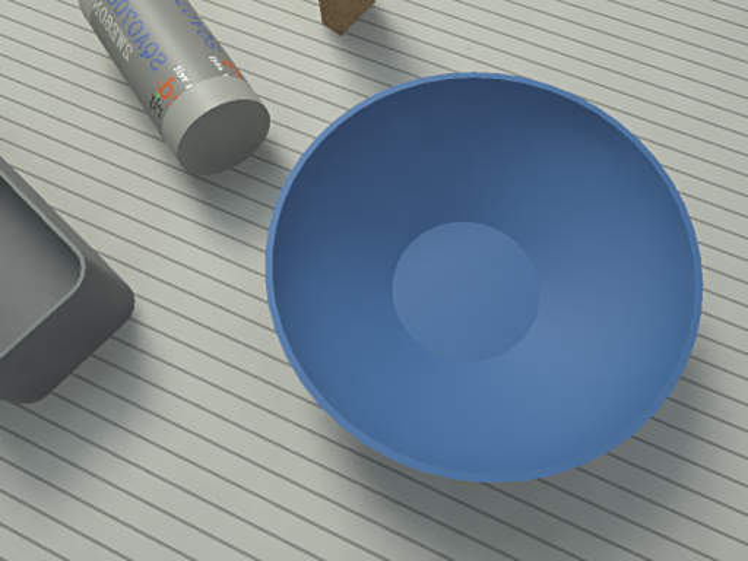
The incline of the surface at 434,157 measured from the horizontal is 40 degrees.
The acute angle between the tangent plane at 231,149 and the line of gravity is 0 degrees.
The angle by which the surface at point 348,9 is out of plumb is 0 degrees.
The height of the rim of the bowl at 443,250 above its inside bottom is 46 mm.
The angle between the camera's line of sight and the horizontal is 72 degrees.
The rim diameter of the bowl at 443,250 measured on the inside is 161 mm.
